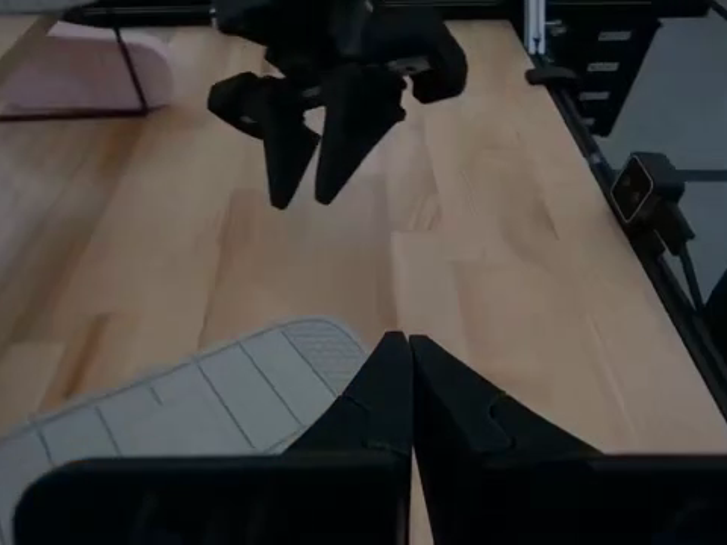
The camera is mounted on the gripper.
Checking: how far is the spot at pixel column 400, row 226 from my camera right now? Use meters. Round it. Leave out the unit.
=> 0.43
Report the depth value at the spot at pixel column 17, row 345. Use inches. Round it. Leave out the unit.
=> 13
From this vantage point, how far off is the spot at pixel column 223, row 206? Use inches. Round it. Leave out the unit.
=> 18
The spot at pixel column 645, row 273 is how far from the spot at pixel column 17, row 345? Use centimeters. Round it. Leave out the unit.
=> 48
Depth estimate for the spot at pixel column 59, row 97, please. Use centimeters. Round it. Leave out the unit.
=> 53
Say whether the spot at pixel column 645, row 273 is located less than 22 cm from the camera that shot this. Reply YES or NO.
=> NO
